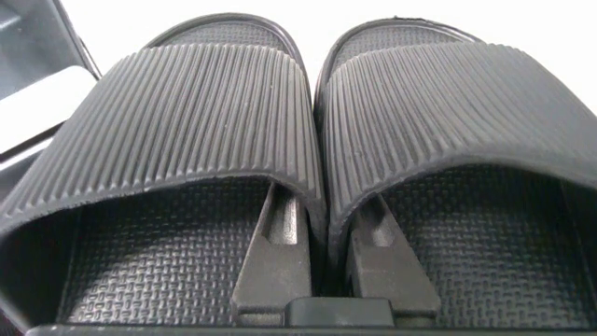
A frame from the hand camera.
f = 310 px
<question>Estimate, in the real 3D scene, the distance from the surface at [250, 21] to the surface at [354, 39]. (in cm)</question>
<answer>roughly 5.0 centimetres</answer>
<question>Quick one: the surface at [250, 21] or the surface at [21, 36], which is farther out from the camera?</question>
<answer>the surface at [21, 36]</answer>
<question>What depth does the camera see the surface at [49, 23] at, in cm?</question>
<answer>roughly 33.5 centimetres</answer>
